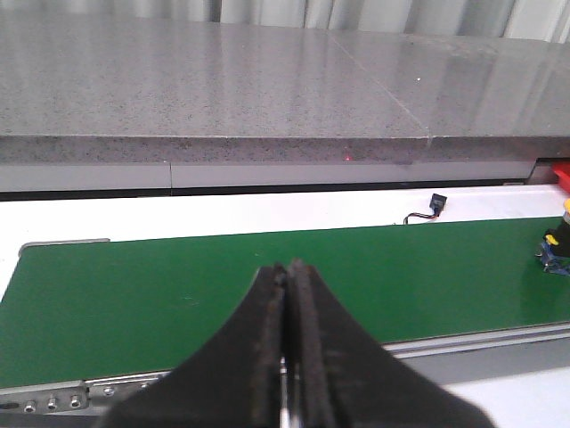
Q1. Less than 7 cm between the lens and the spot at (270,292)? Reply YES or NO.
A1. NO.

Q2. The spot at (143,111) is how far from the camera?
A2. Its depth is about 62.3 cm.

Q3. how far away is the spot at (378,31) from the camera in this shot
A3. Maybe 120.6 cm.

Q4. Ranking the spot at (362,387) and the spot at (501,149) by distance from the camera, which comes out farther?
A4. The farther one is the spot at (501,149).

